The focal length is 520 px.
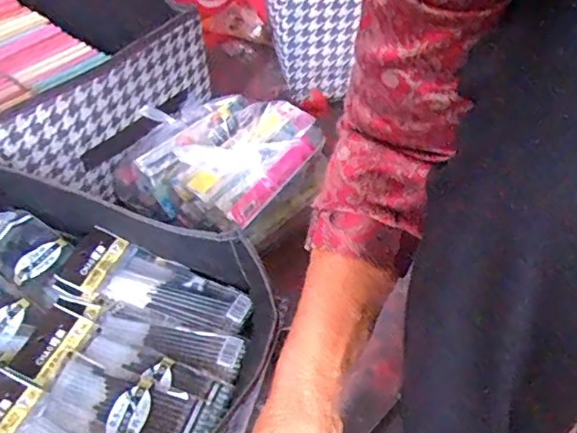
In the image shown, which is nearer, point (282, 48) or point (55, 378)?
point (55, 378)

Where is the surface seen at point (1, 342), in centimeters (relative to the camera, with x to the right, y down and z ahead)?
(-25.8, 11.5, 48.4)

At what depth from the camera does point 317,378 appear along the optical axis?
0.28m

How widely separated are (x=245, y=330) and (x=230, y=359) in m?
0.04

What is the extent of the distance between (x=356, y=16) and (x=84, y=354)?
0.54 metres

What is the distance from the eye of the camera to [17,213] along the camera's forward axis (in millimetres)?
555

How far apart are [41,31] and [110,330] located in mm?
522

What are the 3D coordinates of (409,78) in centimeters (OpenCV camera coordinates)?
(6.2, -7.1, 26.3)

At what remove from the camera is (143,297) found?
50.2 cm

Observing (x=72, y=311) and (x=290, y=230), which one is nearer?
(x=72, y=311)

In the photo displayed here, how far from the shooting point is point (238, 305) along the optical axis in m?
0.50

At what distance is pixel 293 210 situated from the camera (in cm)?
62.6

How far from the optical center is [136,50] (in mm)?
566

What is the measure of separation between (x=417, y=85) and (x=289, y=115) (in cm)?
36.8

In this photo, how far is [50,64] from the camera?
2.437ft

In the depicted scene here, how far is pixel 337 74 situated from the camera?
0.78m

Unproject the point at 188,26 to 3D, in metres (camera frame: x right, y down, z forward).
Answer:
(-0.115, -0.221, 0.619)

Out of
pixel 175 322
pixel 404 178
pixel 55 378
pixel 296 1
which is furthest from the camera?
pixel 296 1

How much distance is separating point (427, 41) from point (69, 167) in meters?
0.45

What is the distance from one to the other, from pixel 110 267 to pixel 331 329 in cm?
30.1

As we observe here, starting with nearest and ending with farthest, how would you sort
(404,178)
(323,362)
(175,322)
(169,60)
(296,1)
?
1. (323,362)
2. (404,178)
3. (175,322)
4. (169,60)
5. (296,1)

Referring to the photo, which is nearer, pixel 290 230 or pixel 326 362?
pixel 326 362

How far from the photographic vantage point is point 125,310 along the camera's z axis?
493mm
